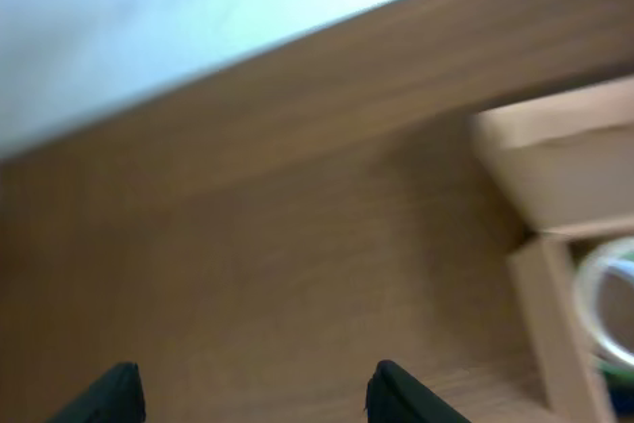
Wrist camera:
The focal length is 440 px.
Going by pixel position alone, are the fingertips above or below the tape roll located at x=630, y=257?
The fingertips appear below the tape roll located at x=630, y=257 in the photo.
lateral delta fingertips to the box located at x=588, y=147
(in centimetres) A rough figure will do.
I'd say 29 cm right.
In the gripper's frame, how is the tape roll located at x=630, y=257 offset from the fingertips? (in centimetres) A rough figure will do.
Shift 27 cm right, 8 cm down and 20 cm forward.
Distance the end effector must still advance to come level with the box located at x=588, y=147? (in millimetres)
Looks like 304 mm.
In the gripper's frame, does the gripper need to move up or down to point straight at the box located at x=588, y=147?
In the tool frame, the vertical direction toward the box located at x=588, y=147 is down.
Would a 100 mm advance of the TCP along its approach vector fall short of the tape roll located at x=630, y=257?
Yes.
